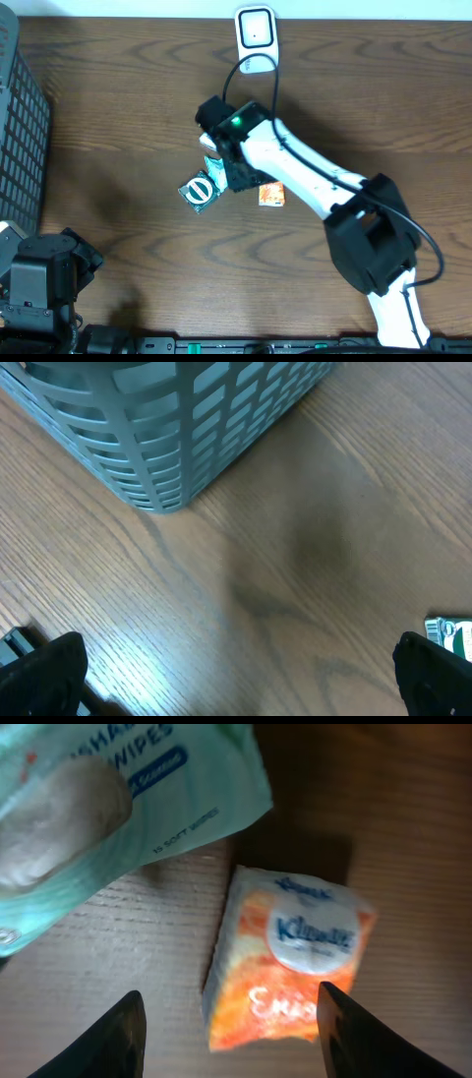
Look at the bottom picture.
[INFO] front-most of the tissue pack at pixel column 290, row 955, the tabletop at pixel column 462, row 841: tissue pack
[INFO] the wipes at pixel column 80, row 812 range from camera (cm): 7.8
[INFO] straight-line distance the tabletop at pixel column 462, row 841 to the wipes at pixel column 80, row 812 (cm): 16.1
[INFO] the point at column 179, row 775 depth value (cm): 8.2
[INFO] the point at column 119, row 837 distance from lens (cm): 8.3
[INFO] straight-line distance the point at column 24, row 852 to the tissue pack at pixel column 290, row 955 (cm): 8.3
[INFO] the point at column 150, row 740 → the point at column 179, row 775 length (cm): 1.1
